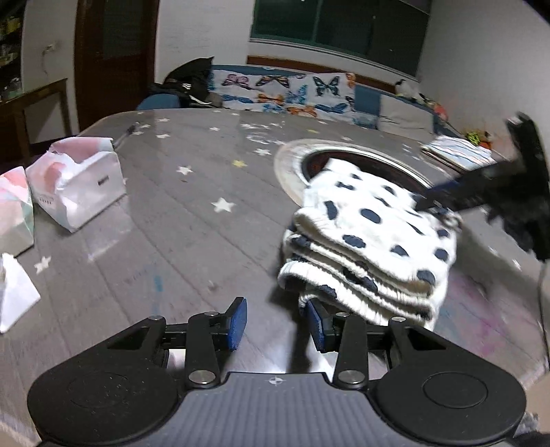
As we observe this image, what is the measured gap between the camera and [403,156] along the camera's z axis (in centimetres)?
50.7

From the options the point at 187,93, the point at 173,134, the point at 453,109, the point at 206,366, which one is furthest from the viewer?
the point at 453,109

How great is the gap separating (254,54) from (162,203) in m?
2.573

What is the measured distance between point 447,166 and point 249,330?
0.660 meters

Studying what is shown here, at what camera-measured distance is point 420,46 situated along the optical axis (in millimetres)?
2091

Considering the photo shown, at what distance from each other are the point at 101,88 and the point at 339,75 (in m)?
2.120

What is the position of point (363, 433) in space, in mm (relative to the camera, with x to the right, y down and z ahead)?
(18, 40, 40)

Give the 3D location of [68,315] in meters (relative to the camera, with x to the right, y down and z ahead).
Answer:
(-0.154, 0.055, 0.137)

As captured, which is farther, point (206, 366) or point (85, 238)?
point (85, 238)

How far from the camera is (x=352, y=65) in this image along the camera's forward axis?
2.194 m

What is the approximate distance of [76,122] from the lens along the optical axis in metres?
1.738

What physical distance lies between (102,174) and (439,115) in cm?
281.5

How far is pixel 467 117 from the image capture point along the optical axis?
1.751m

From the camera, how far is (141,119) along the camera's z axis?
48.3 centimetres

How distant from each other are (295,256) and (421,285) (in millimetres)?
92

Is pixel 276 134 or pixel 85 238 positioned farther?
pixel 276 134

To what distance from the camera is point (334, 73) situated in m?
1.670

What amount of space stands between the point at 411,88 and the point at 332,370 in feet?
8.682

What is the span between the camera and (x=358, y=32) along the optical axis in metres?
2.051

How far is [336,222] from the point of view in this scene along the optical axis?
18.7cm

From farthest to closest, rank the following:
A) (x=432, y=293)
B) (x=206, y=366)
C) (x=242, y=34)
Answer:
(x=242, y=34) → (x=432, y=293) → (x=206, y=366)

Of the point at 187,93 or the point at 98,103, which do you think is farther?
the point at 98,103

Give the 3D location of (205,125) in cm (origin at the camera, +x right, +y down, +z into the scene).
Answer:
(-14.2, -23.1, 46.3)
